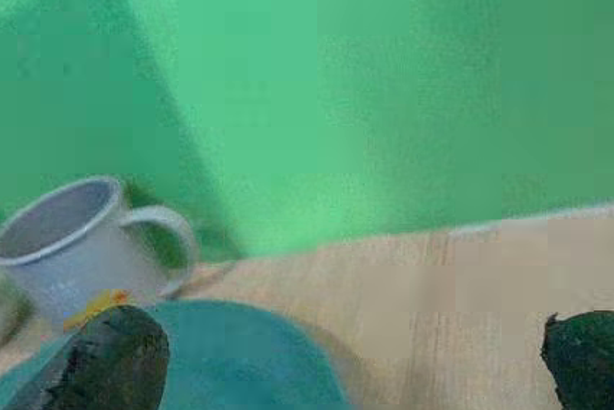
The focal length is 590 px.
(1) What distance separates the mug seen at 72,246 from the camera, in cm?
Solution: 31.8
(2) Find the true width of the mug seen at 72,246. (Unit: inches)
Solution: 4.0
